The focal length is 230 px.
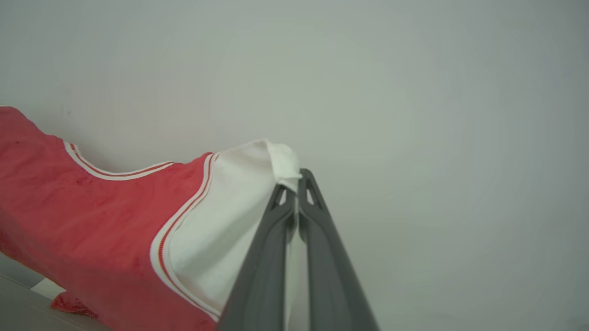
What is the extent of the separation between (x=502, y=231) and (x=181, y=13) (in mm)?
450

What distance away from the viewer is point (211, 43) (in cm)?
22.9

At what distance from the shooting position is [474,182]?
0.773 feet

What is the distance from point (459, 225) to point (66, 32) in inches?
19.46

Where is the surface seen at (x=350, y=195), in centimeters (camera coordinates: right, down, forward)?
(6.6, 3.7, 25.6)

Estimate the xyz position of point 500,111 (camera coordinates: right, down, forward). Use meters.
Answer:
(0.199, -0.049, 0.206)

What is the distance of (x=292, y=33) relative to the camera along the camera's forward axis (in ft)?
0.76

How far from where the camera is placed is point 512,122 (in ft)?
0.68

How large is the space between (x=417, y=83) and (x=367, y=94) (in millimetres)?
47

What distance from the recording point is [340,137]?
23.2cm

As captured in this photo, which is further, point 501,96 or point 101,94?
point 101,94

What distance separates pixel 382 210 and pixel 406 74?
149 mm

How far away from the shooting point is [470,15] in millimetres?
208

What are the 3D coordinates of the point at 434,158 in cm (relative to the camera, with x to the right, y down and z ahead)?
(14.7, -0.4, 23.0)

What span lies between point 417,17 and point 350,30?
0.215 ft

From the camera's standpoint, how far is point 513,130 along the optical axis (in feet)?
0.69

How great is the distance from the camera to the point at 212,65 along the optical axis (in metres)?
0.22

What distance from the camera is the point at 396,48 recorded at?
219 millimetres

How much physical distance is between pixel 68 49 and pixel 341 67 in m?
0.29
